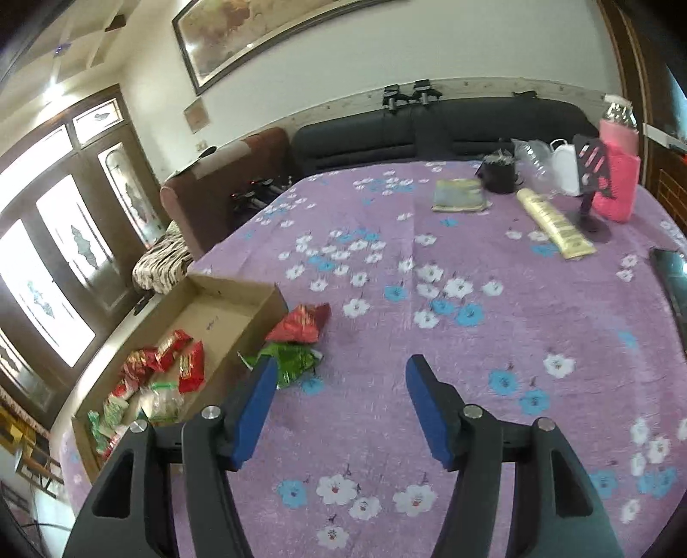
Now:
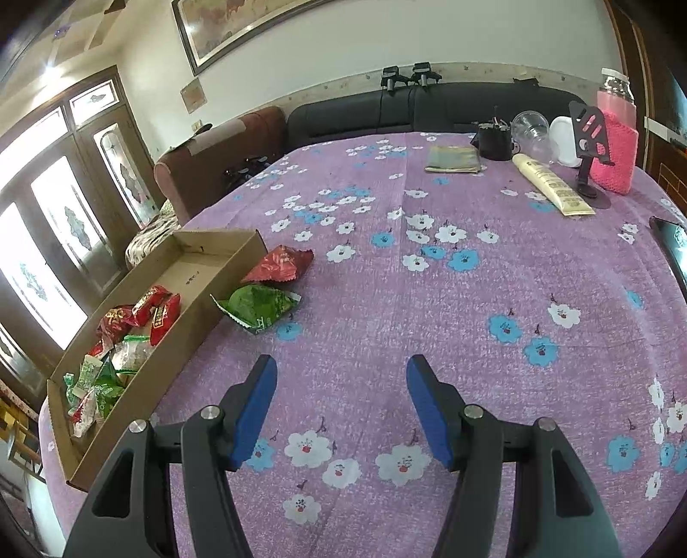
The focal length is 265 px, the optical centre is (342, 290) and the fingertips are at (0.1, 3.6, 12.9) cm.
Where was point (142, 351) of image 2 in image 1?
[172, 399]
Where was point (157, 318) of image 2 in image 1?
[184, 368]
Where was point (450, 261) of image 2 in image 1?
[457, 316]
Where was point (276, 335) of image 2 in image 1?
[301, 389]
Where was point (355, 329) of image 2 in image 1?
[373, 385]
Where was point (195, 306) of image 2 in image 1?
[224, 363]
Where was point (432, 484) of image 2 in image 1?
[439, 514]
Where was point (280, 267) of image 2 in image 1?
[302, 328]
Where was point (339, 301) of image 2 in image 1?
[357, 358]
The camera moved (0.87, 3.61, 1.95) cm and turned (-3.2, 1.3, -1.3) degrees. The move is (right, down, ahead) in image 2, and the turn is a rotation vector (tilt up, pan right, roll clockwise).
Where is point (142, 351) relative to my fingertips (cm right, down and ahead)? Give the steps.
Match in image 1: (172, 399)
Lens distortion: too large to triangulate
Estimated depth ≈ 18.8 cm
Right of the camera ≈ -18.4 cm
Down from the camera ≈ 5.6 cm
Offset = (right, down, depth) − fingertips = (-18.4, 5.6, 18.8) − (0.1, 3.6, 12.9) = (-18.5, 2.0, 5.9) cm
Between the fingers? no
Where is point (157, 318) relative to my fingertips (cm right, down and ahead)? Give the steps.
Match in image 1: (184, 368)
Lens distortion: too large to triangulate
Estimated depth ≈ 20.6 cm
Right of the camera ≈ -17.6 cm
Down from the camera ≈ 2.6 cm
Offset = (right, down, depth) − fingertips = (-17.6, 2.6, 20.6) − (0.1, 3.6, 12.9) = (-17.7, -1.0, 7.7) cm
Between the fingers? no
